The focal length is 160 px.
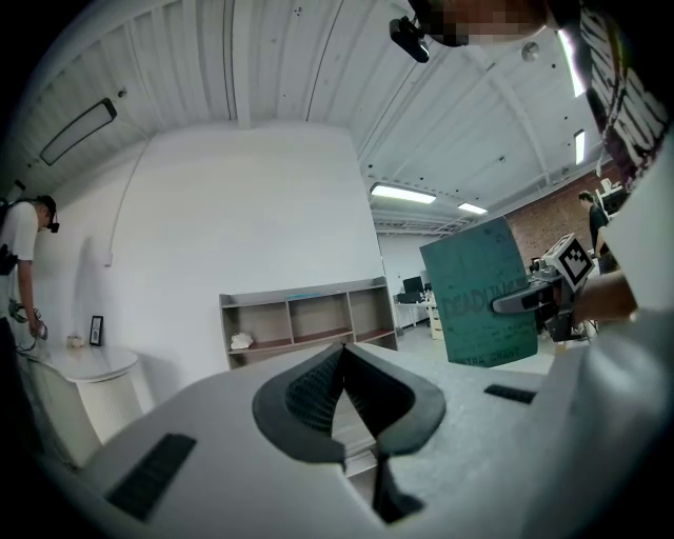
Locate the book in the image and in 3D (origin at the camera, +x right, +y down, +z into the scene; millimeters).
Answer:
[484,296], at (244, 49, 211)

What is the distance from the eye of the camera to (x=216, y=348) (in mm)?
661

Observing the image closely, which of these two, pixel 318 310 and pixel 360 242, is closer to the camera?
pixel 318 310

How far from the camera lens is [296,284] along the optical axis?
0.876 meters

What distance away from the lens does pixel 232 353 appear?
0.593 meters

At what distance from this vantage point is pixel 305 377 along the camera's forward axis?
0.065m

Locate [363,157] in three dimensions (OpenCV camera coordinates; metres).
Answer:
(0.308, -1.429, 1.810)

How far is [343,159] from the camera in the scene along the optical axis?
120.6cm

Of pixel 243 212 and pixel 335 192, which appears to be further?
pixel 335 192

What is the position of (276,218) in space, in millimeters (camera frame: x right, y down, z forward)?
(-392, -301, 917)

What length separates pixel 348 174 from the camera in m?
1.178

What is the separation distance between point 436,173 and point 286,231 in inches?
105.79

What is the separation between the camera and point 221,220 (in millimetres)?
804

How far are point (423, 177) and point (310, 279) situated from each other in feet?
8.759

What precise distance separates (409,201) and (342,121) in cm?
221.7

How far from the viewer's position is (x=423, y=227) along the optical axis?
4.446 m

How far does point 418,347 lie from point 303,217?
119.03 inches

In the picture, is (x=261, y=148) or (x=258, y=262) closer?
(x=258, y=262)
